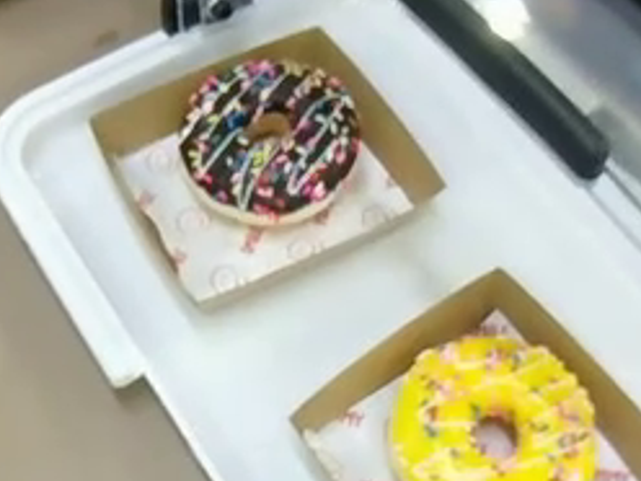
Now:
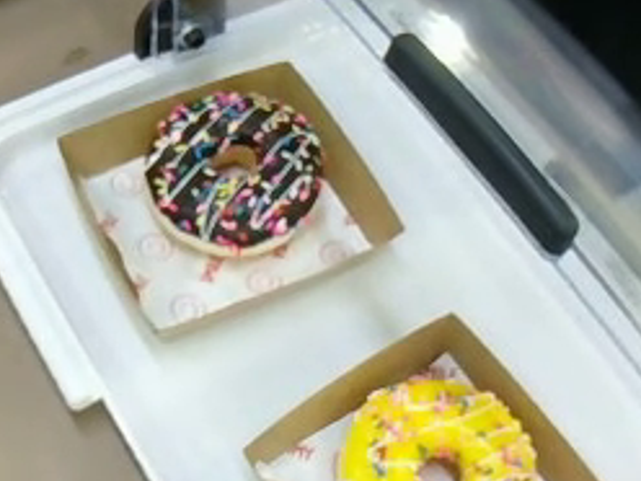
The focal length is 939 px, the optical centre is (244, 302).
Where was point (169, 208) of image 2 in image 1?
[204, 179]
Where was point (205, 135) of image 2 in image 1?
[237, 105]
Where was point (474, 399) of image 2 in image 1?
[526, 354]
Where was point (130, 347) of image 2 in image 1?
[171, 322]
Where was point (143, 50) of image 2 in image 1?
[171, 26]
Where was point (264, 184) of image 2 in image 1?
[299, 149]
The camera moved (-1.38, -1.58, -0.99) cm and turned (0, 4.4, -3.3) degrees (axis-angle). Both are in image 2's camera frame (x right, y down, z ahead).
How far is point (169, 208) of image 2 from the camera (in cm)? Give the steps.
Same point in image 1: (204, 179)
Lens distortion: small
With the camera's turn undone = (204, 179) rotated by (0, -4.4, 3.3) degrees = (139, 174)
Shift in y = 174 - 208 = -34 px
Pixels from centre = 174 - 302 = -128 px
Depth = (focal length · move down - pixels from centre · move ahead) / shift = (939 · (-1.58) - (-128) · (-0.99)) / (-34) = (-1483.62 - 126.72) / (-34) = -1610.34 / (-34) = 47.4 cm
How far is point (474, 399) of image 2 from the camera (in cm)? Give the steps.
Same point in image 1: (526, 354)
Lens distortion: too large to triangulate
Depth by eye ≈ 42.6 cm
